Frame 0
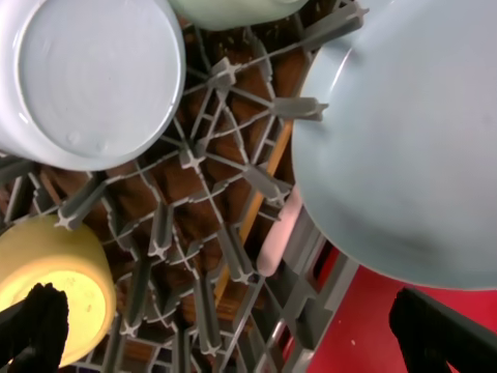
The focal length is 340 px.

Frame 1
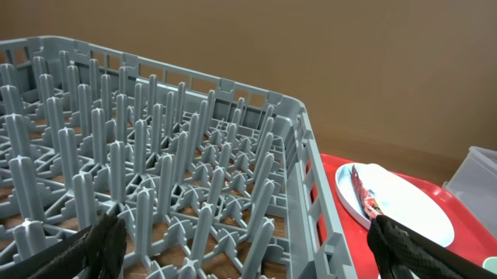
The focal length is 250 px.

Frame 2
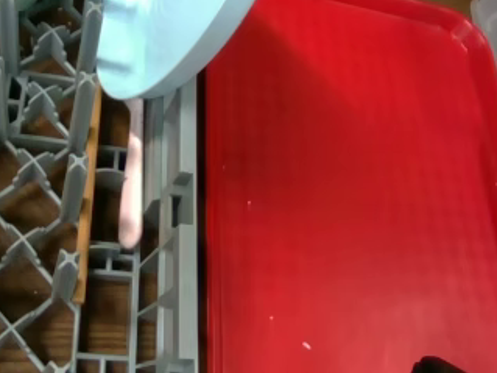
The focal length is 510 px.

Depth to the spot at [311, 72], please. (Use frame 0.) 24.0 cm
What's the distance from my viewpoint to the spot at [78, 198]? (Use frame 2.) 27.9 cm
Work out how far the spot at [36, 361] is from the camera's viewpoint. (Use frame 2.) 27.4 cm
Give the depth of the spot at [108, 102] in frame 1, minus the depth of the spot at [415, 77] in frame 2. -11.1 cm
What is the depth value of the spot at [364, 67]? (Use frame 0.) 22.6 cm
